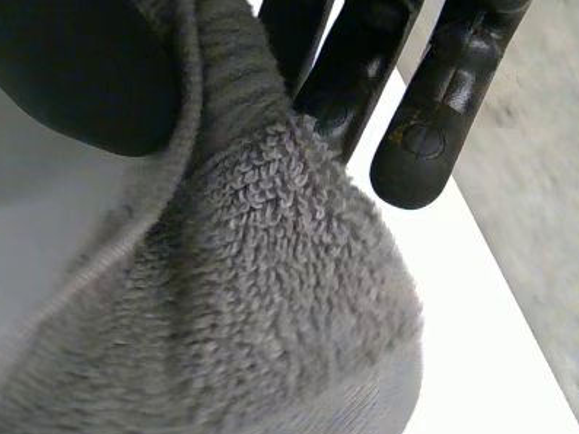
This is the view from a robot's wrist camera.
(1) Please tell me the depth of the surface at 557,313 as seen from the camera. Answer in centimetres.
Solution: 61.4
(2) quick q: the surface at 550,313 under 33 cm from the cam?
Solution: No
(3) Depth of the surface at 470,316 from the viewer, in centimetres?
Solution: 50.9
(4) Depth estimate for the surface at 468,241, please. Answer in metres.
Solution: 0.580
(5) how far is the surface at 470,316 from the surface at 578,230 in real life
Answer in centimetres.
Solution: 16.7
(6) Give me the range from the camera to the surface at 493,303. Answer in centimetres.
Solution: 56.3
